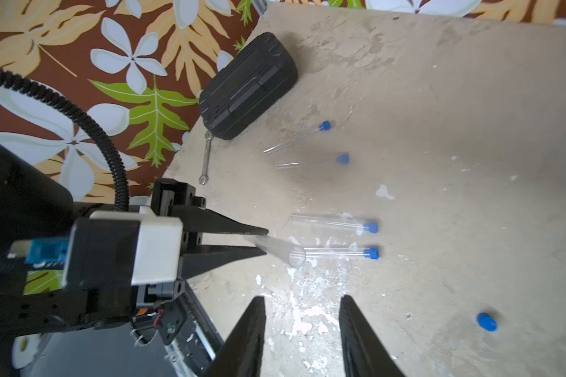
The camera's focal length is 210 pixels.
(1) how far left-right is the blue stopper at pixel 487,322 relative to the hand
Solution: 21.7 cm to the right
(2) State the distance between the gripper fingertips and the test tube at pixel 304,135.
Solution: 38.6 cm
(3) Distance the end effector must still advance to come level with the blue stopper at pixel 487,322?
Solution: 9.4 cm
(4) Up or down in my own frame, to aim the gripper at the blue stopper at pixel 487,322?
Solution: down
